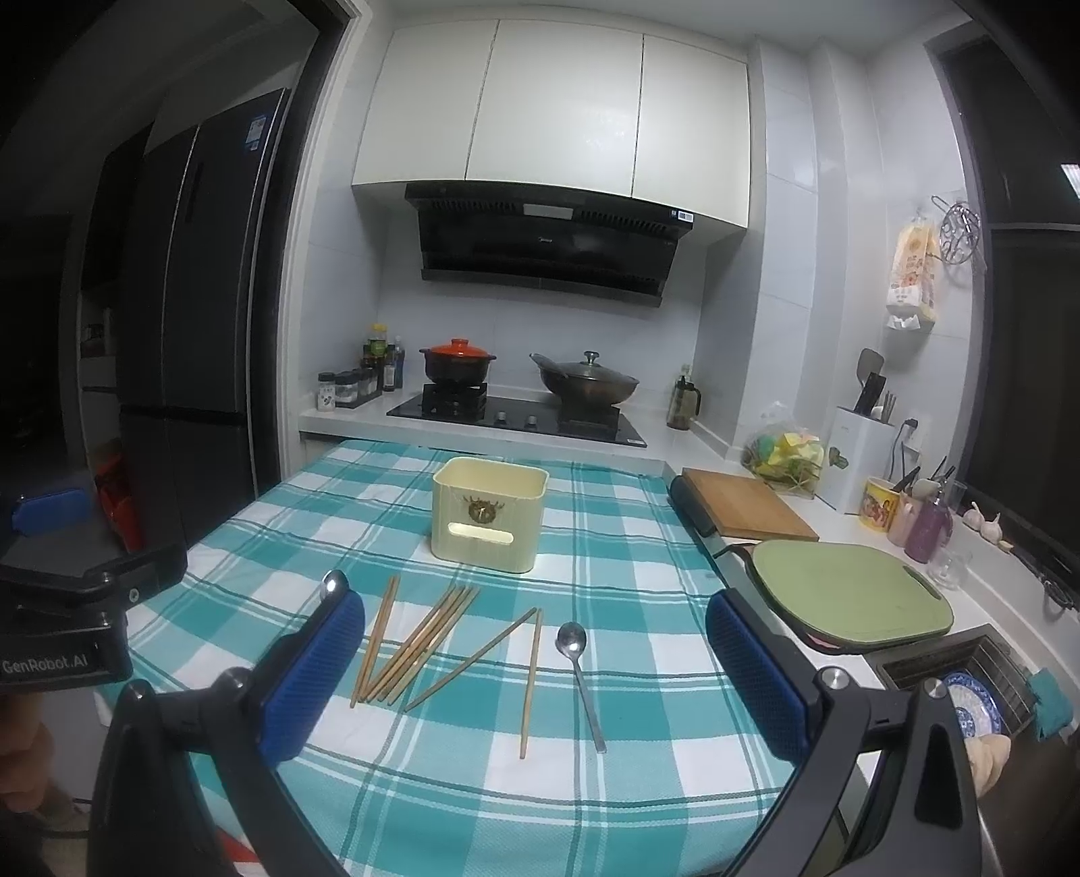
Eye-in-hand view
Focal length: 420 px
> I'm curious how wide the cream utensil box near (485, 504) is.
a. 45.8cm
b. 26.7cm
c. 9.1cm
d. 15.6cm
d
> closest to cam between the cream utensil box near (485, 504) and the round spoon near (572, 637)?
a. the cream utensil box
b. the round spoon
b
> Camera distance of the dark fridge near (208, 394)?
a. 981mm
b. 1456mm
a
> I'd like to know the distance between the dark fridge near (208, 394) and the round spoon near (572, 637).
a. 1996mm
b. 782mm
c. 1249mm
c
